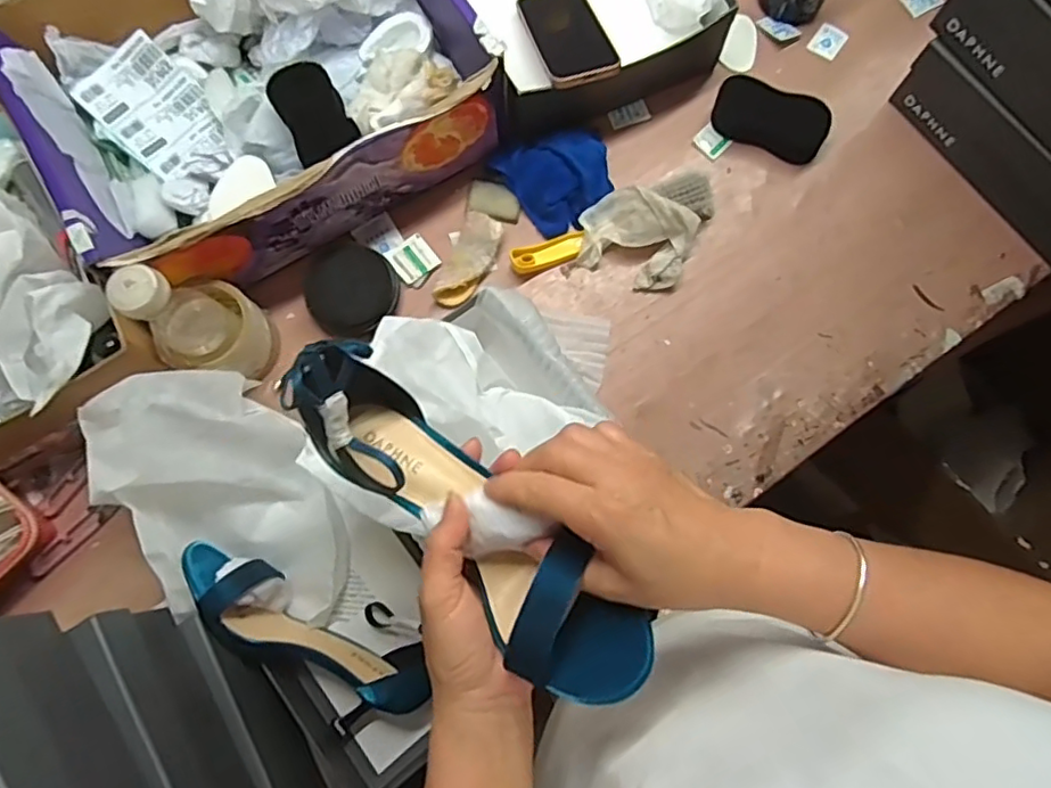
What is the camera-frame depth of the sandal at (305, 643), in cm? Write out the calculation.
Edges: (181, 567), (429, 699)
Physical size across the view: about 24.5 cm
Apparent size = sqrt((429 - 181)^2 + (699 - 567)^2) = 281 px
Focal length: about 660 px
Depth = focal length * physical size / apparent size = 660 * 24.5 / 281 = 57.5 cm
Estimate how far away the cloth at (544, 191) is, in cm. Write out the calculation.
Edges: (515, 144), (579, 229)
Physical size across the view: about 11.6 cm
Apparent size = sqrt((579 - 515)^2 + (229 - 144)^2) = 106 px
Depth = focal length * physical size / apparent size = 660 * 11.6 / 106 = 72.2 cm
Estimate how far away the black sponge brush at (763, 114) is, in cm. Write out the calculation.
Edges: (714, 100), (827, 137)
Physical size across the view: about 13.3 cm
Apparent size = sqrt((827 - 714)^2 + (137 - 100)^2) = 119 px
Depth = focal length * physical size / apparent size = 660 * 13.3 / 119 = 73.8 cm
